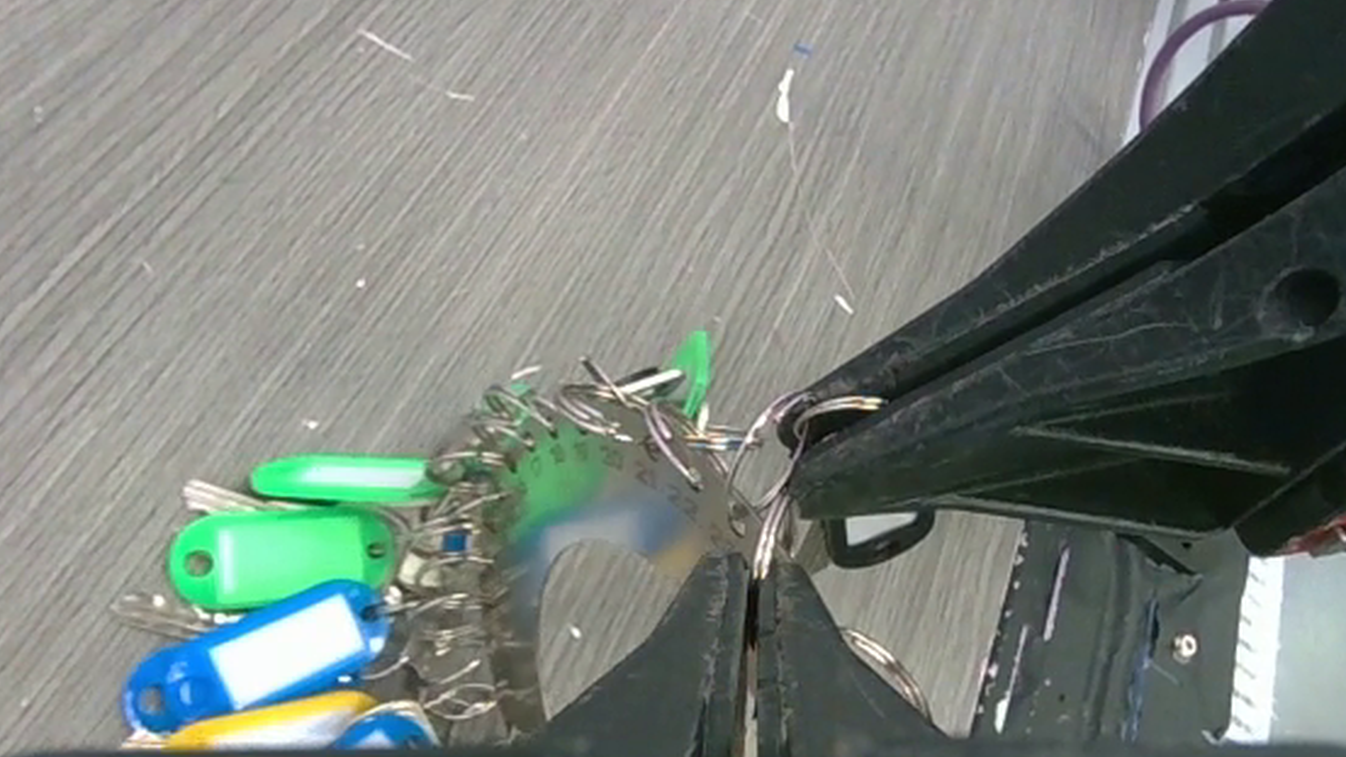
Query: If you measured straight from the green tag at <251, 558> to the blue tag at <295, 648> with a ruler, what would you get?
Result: 2.4 centimetres
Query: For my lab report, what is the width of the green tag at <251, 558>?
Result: 1.9 centimetres
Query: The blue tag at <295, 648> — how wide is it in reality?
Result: 1.9 centimetres
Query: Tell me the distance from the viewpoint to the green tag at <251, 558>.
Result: 23.9 centimetres
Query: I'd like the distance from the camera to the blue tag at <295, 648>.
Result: 23.3 centimetres
